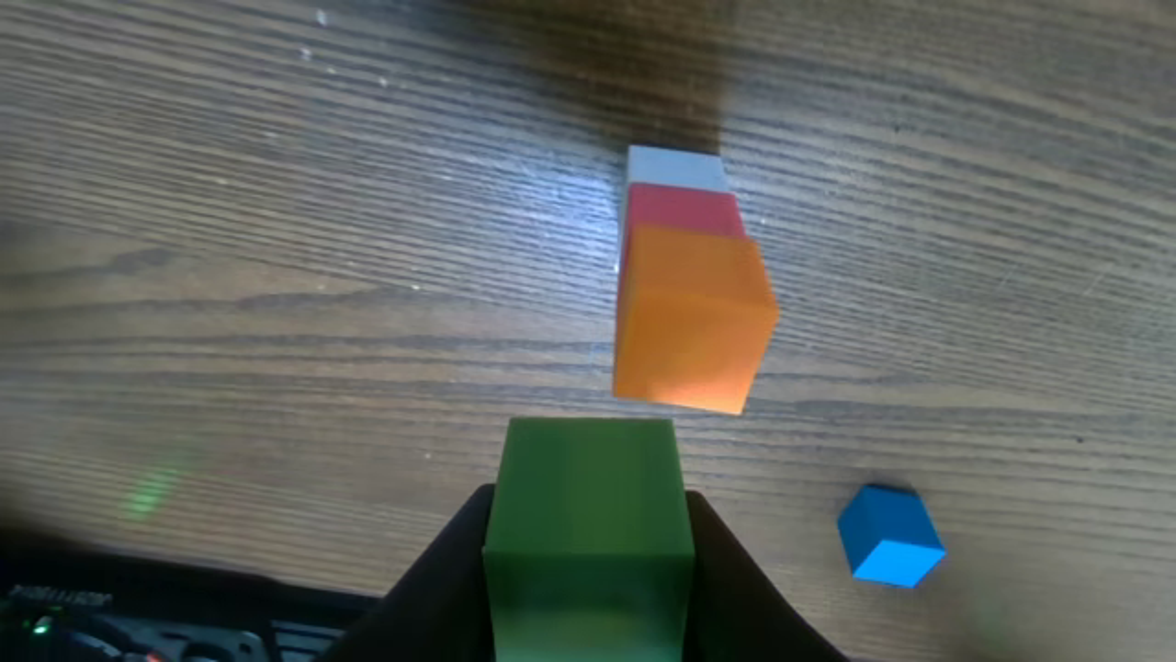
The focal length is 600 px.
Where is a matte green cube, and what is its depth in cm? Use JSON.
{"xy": [590, 543], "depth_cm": 8.1}
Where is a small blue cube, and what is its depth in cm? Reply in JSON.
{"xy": [892, 543], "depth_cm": 22.6}
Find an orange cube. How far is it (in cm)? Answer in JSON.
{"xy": [695, 302], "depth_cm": 10.8}
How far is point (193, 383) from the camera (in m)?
0.23
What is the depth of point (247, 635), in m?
0.30
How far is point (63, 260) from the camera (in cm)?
20.3
